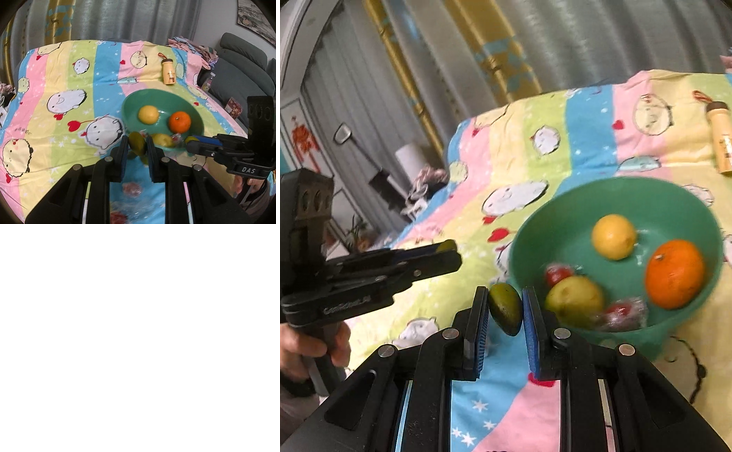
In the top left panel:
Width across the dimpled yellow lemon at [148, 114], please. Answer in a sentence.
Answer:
The breadth of the dimpled yellow lemon at [148, 114] is about 0.059 m.
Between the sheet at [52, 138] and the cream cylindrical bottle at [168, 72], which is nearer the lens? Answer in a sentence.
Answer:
Of the cream cylindrical bottle at [168, 72] and the sheet at [52, 138], the shallower in depth is the sheet.
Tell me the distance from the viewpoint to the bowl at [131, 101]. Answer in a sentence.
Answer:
The bowl at [131, 101] lies at roughly 0.274 m from the camera.
